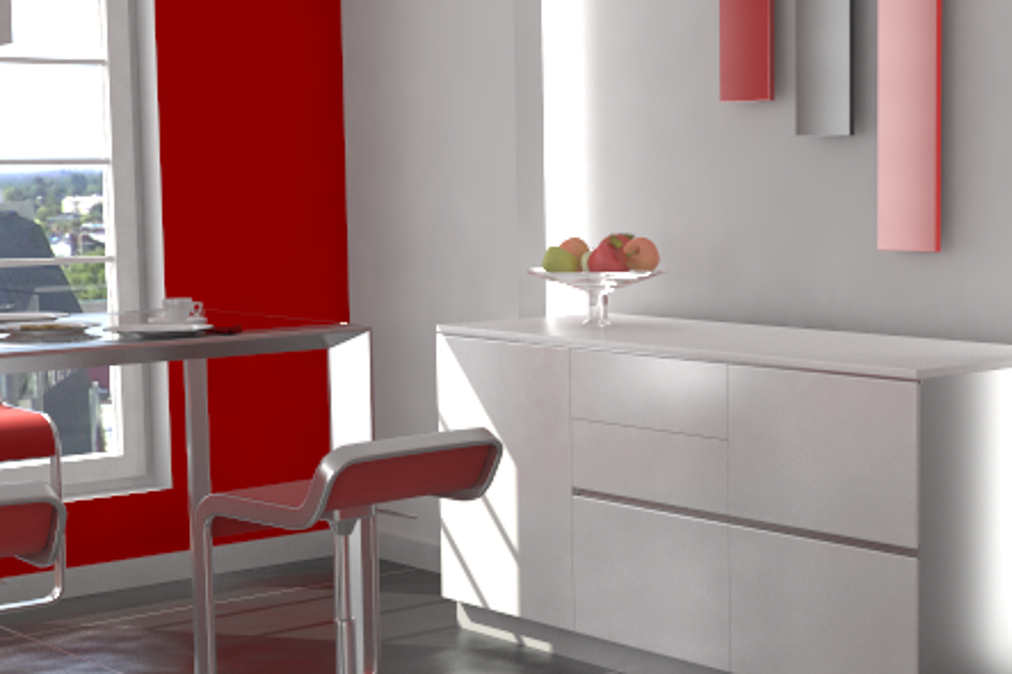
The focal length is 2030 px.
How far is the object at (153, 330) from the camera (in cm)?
406.9
